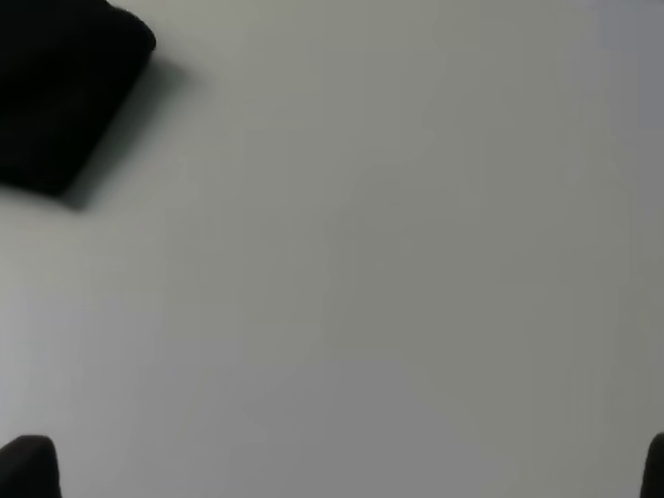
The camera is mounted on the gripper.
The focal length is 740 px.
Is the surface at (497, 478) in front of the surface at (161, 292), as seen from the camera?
yes
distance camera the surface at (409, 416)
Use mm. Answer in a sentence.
From the lens, the surface at (409, 416) is about 381 millimetres away.
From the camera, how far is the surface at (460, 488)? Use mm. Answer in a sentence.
The surface at (460, 488) appears at a camera distance of 359 millimetres.
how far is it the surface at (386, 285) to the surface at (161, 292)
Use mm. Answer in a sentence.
The direct distance between the surface at (386, 285) and the surface at (161, 292) works out to 130 millimetres.
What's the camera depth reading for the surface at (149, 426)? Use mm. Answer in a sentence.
Relative to the camera, the surface at (149, 426) sits at a depth of 377 millimetres.
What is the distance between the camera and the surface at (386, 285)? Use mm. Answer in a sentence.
The camera depth at the surface at (386, 285) is 429 millimetres.
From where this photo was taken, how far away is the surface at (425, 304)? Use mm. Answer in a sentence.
The surface at (425, 304) lies at roughly 421 millimetres from the camera.
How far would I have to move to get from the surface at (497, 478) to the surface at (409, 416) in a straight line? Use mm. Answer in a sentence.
The distance from the surface at (497, 478) to the surface at (409, 416) is 52 millimetres.
